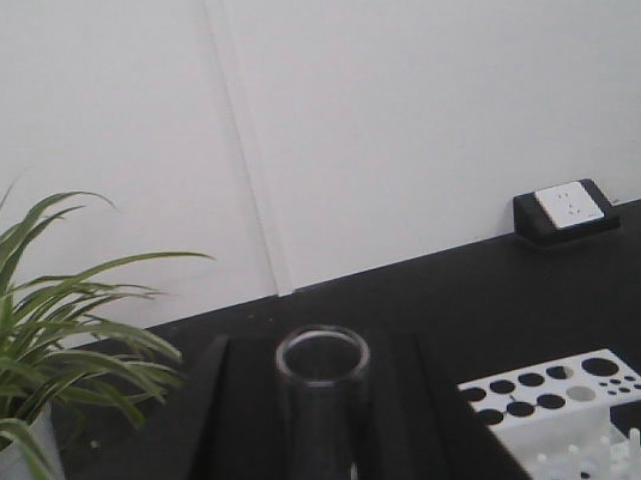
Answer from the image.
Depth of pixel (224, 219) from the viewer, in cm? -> roughly 96.3 cm
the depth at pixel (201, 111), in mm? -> roughly 902 mm
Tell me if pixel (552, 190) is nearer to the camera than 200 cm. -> yes
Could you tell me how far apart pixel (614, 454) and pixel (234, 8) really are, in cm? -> roughly 73.9 cm
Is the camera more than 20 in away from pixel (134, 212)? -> yes
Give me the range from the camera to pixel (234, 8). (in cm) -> roughly 86.7 cm
